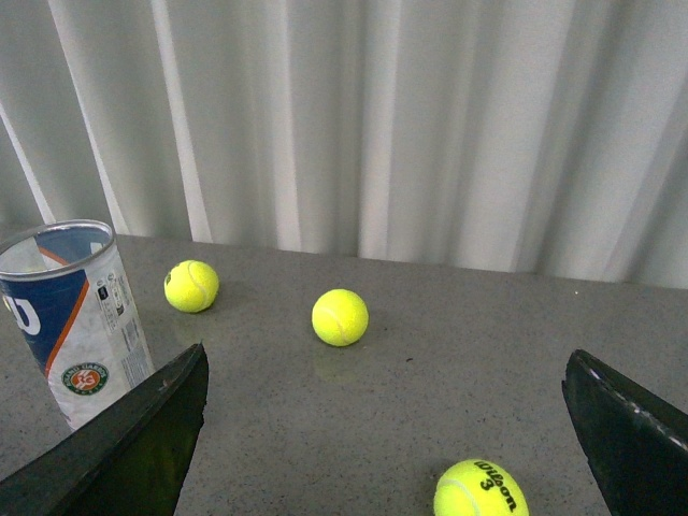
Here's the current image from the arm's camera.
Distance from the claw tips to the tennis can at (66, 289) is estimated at 10.1 inches.
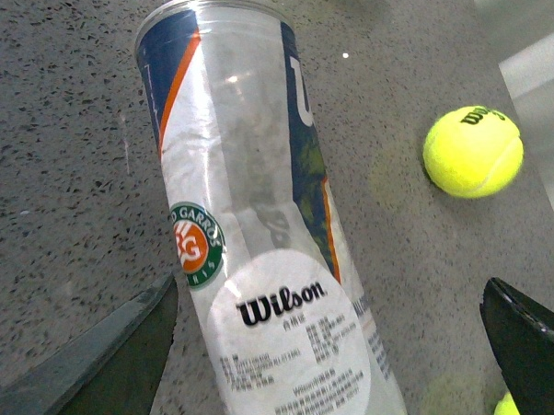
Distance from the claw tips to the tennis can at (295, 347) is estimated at 0.9 inches.
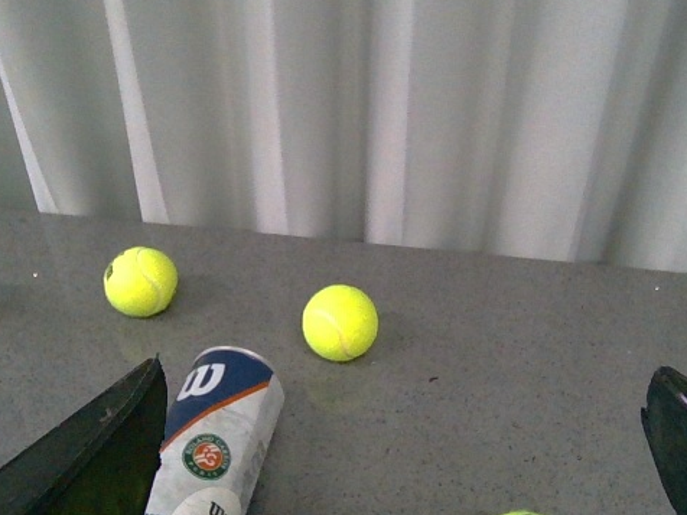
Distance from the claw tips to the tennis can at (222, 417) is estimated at 11.7 inches.
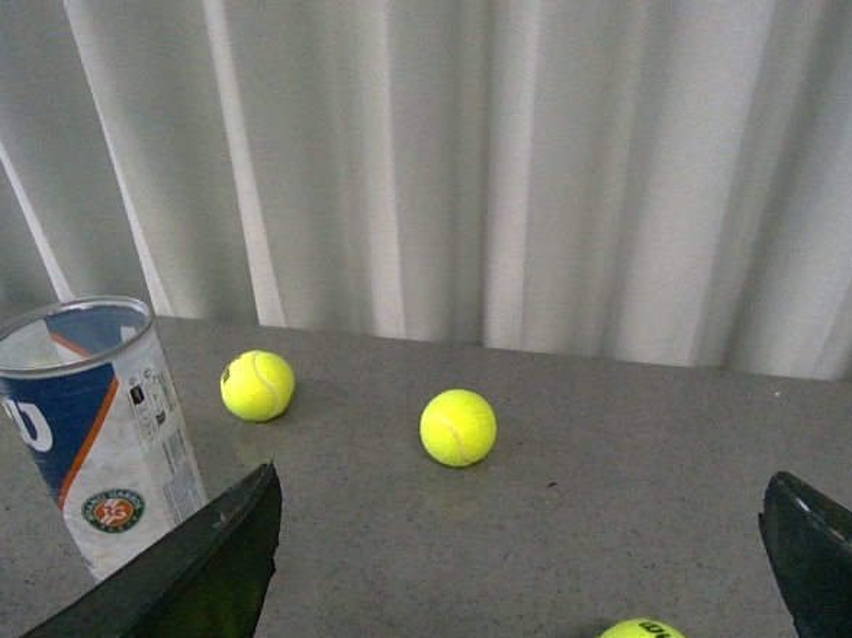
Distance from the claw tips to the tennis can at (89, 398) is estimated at 10.1 inches.
